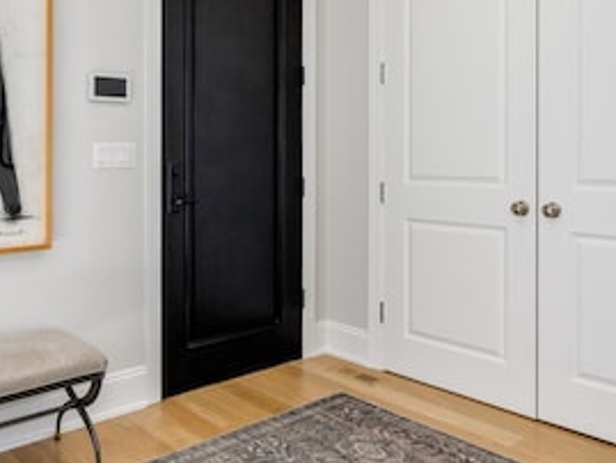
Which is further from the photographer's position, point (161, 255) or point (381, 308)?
point (381, 308)

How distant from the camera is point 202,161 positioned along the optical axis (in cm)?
309

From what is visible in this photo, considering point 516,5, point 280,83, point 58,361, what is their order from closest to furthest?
point 58,361 → point 516,5 → point 280,83

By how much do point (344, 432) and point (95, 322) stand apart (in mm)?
1114

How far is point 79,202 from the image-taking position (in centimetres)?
266

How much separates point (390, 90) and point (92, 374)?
1980mm

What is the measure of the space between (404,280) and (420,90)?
0.95 metres

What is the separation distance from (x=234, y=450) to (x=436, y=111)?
5.73ft

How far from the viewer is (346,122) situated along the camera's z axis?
3592 mm

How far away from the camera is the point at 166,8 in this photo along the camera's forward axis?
2.81m

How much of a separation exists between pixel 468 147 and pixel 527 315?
759 mm

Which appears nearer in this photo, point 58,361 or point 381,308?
point 58,361

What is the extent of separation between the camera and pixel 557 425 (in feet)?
9.79

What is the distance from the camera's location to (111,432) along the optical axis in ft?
8.96

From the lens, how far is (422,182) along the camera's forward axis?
330cm

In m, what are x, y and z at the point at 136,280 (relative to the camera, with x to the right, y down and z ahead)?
(-0.77, 0.21, 2.90)

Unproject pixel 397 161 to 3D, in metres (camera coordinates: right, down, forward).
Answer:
(0.44, -0.37, 3.38)

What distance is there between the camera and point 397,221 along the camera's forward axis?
343cm

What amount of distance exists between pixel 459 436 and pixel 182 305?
4.19ft

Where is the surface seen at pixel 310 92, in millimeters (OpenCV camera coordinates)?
(4, -772, 3585)

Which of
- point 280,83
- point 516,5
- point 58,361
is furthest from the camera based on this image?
point 280,83

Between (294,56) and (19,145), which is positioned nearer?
(19,145)

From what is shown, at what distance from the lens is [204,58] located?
3.02 m
